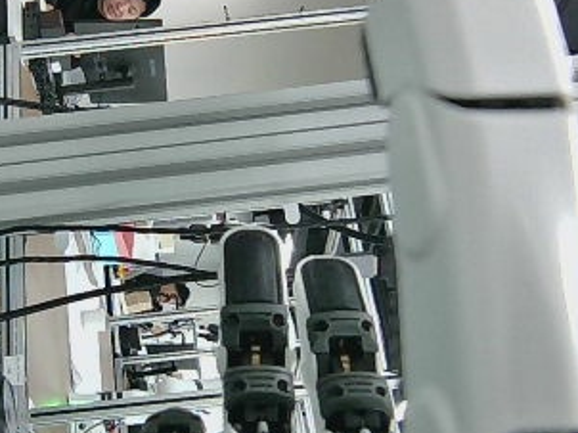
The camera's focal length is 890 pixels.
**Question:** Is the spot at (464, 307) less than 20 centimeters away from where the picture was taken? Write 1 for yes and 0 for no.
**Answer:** 1

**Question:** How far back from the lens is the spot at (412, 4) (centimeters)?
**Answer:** 19.1

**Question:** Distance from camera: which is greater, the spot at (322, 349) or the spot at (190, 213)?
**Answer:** spot at (190, 213)

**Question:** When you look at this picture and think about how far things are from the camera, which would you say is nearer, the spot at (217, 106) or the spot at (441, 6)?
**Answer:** spot at (441, 6)

